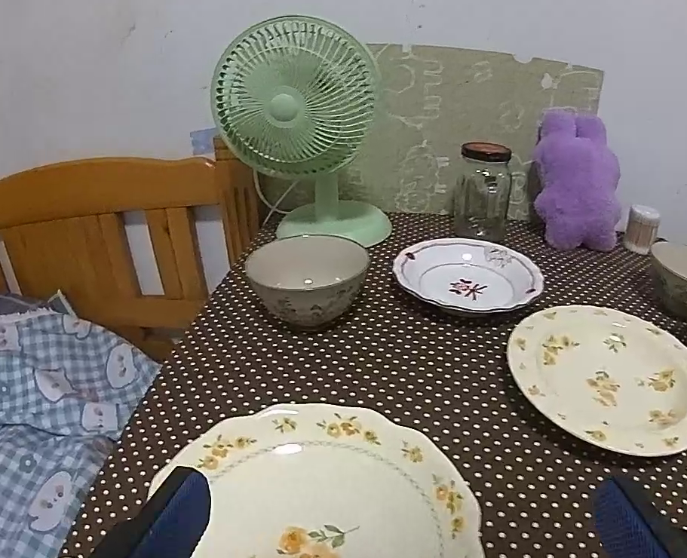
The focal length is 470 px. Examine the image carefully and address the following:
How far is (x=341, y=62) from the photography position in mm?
485

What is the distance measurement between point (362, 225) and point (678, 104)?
0.58m

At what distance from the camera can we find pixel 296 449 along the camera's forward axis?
1.041 feet

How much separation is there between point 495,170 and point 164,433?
1.686 feet

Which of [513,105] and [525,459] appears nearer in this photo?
[525,459]

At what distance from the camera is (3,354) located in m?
0.70

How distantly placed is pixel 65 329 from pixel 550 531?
912mm

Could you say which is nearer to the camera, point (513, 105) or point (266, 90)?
point (266, 90)

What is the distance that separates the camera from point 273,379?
41.0 cm

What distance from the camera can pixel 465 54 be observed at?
64.3 cm

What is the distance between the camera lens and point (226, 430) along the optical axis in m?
0.31

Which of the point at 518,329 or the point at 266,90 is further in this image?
the point at 266,90

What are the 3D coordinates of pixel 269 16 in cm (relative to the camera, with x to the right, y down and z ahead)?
(-12.8, -42.0, 65.2)

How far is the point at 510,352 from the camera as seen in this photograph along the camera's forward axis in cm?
37.7

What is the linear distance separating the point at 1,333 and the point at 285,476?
2.513ft

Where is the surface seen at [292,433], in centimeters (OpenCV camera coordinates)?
(-3.8, 11.1, 32.2)

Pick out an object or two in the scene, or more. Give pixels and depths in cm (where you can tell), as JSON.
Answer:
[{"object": "glass jar", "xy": [481, 192]}, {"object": "purple plush toy", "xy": [577, 181], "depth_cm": 60.9}, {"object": "wooden chair", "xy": [93, 242], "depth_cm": 85.3}, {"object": "round yellow-flowered plate", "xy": [613, 379], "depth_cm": 37.3}, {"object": "red flower", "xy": [468, 286], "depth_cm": 53.5}, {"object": "small container", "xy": [643, 228], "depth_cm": 61.5}]

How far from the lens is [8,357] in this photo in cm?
69.9
